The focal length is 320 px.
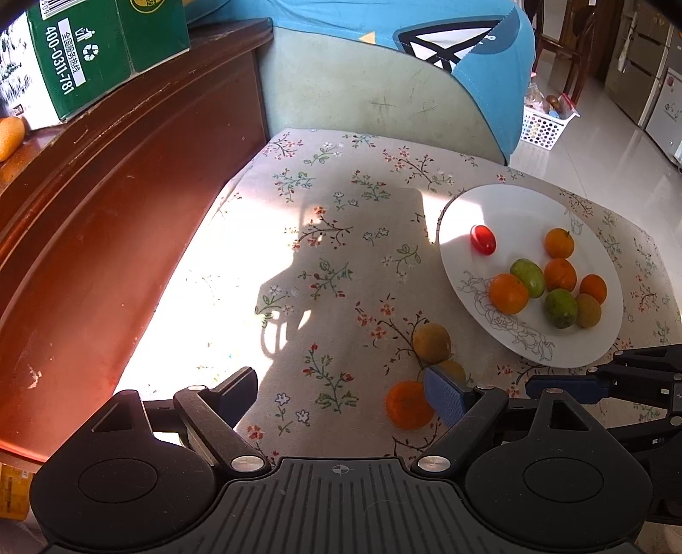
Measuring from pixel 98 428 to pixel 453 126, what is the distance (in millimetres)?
385

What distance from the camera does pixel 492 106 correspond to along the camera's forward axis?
0.881ft

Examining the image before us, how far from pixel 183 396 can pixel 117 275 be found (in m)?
0.160

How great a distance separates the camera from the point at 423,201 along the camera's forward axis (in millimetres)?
290

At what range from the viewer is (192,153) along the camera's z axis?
238 mm

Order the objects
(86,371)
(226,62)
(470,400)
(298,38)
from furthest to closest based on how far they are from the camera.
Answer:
1. (298,38)
2. (226,62)
3. (86,371)
4. (470,400)

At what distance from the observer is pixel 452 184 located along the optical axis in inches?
11.94

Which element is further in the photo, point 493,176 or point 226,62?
point 493,176

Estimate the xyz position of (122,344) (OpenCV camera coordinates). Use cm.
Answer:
(-17.4, 4.0, 20.8)

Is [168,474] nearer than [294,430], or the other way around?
[168,474]

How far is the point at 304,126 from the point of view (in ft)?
1.174

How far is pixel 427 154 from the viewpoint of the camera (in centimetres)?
32.2

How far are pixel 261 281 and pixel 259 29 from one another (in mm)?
259

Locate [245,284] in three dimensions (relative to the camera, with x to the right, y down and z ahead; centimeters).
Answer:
(-7.7, -0.8, 24.5)

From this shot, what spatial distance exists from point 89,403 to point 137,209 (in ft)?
0.500

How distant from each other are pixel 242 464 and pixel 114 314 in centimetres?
20.1

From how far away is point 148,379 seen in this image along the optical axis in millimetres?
200

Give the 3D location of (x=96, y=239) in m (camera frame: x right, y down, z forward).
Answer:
(-0.162, -0.037, 0.163)

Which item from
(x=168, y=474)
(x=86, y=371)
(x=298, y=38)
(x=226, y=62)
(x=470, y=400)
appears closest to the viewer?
(x=168, y=474)

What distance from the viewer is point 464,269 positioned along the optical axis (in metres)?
0.237

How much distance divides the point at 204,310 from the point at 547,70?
3660 mm

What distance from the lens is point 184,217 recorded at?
0.841 feet

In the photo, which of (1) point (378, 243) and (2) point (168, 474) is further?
(1) point (378, 243)
